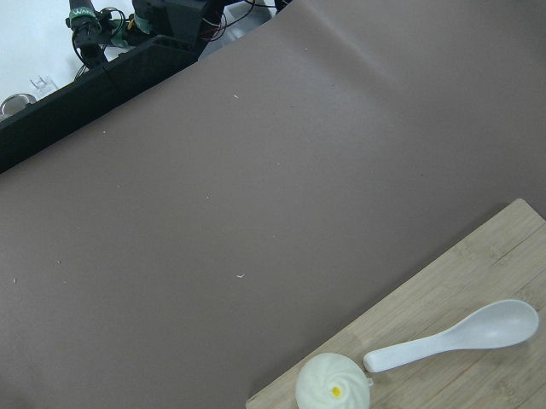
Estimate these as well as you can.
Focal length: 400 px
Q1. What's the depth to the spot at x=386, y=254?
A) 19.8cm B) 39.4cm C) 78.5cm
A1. B

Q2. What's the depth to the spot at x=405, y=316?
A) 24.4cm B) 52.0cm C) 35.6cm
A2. C

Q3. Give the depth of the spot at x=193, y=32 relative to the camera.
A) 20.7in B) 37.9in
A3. A

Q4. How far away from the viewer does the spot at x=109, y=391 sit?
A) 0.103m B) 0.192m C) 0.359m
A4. C

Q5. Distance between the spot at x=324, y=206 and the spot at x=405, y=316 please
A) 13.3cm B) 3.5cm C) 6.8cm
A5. A

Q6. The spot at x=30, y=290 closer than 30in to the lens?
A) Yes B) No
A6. A

